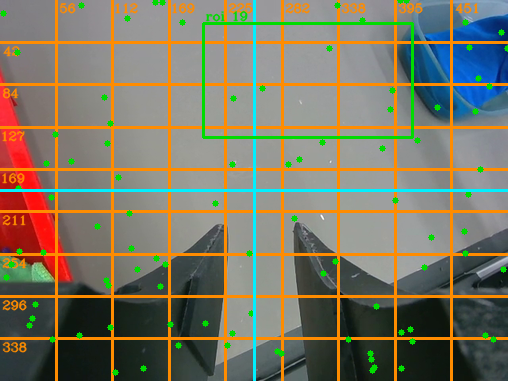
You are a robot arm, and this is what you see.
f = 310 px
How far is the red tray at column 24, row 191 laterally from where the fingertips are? left 20.2 cm
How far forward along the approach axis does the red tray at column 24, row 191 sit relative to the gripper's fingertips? roughly 8.5 cm
